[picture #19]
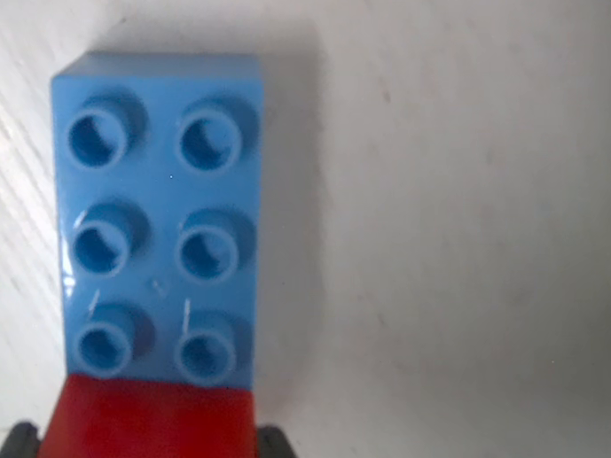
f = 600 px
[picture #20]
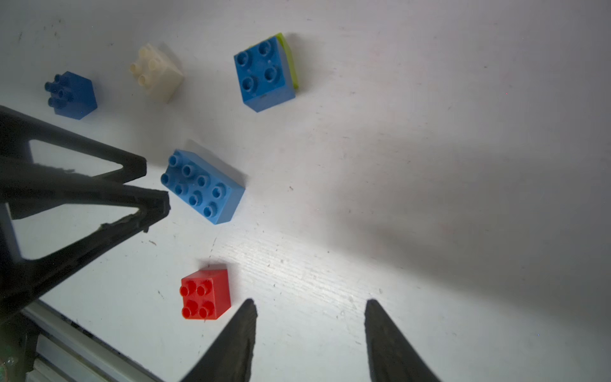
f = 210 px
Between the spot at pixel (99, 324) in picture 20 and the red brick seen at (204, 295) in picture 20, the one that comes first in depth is the red brick seen at (204, 295) in picture 20.
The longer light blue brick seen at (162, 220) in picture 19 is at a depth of 0.08 meters.
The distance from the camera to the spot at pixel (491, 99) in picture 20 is 0.14 meters.
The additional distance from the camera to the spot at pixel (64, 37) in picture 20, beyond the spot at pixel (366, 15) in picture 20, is 0.08 meters.
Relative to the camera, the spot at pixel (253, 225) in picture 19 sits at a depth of 0.08 meters.
